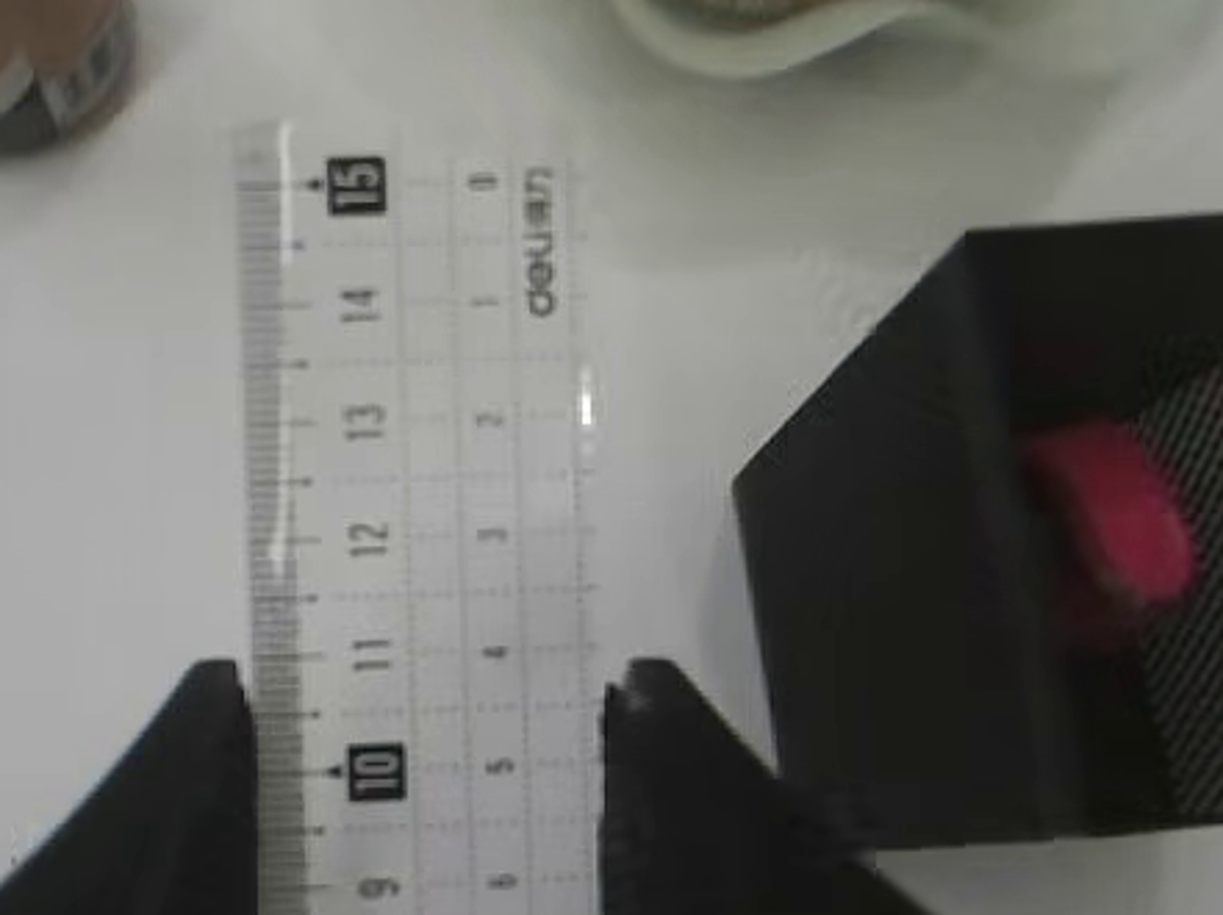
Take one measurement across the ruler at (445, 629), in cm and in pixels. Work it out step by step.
True size ≈ 2.9 cm
Opposite edges: (254, 636), (593, 624)
Apparent size = sqrt((593 - 254)^2 + (636 - 624)^2) = 339 px
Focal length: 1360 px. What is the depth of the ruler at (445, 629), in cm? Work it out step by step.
Depth = focal length * true size / apparent size = 1360 * 2.9 / 339 = 11.6 cm
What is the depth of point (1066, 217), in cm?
29.5
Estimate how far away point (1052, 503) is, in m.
0.251
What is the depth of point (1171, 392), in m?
0.233
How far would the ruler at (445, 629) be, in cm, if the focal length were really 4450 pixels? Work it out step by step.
Depth = focal length * true size / apparent size = 4450 * 2.9 / 339 = 38.1 cm
